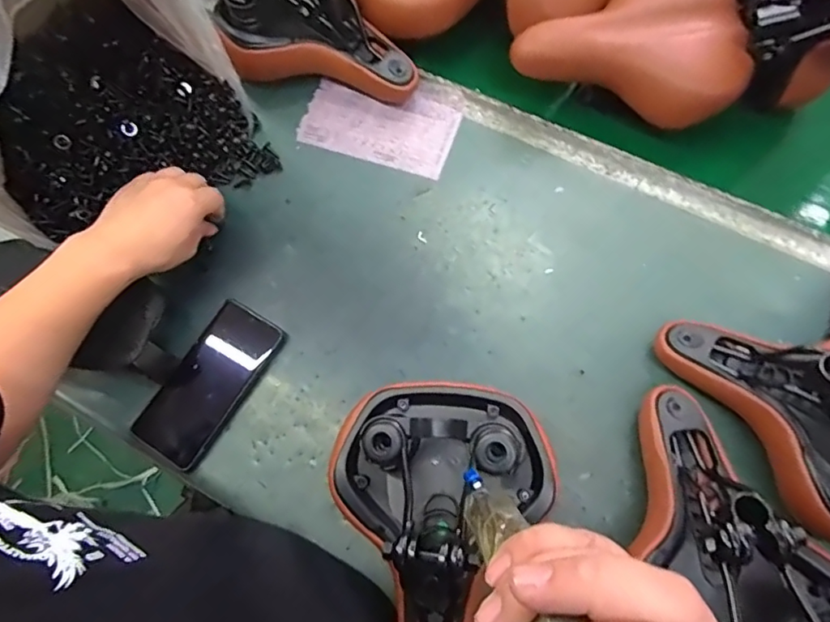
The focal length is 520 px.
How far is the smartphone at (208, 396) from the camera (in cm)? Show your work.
Edge pixels: (257, 314), (159, 452)
Real size across the view ~ 17.1 cm
Size in the image = sqrt((257 - 159)**2 + (452 - 314)**2) = 169 px
Distance = focal length * real size / size in the image = 520 * 17.1 / 169 = 52.6 cm
